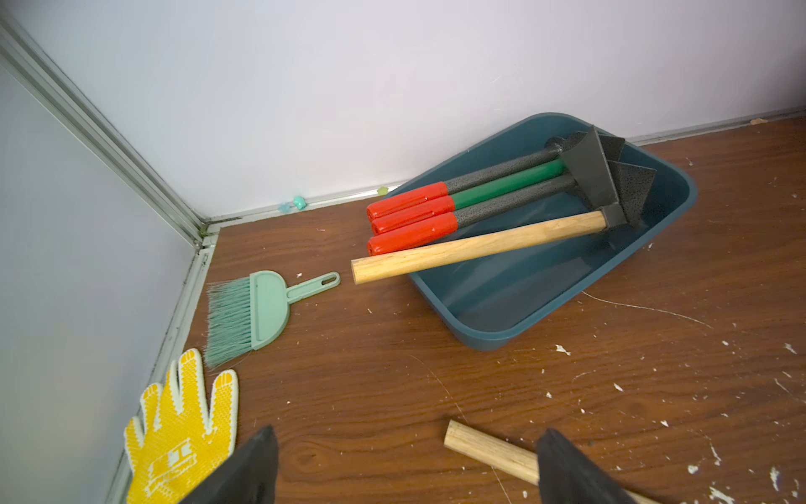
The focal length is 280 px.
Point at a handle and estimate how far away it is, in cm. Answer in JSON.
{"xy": [399, 263], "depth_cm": 30.1}
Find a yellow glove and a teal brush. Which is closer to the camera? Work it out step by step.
Yellow glove: at (183, 445), depth ≈ 31.3 cm
Teal brush: at (247, 319), depth ≈ 39.3 cm
Compare the depths: 31.3 < 39.3
Closer: yellow glove
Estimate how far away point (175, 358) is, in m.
0.402
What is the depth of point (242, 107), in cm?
40.3
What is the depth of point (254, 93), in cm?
39.2
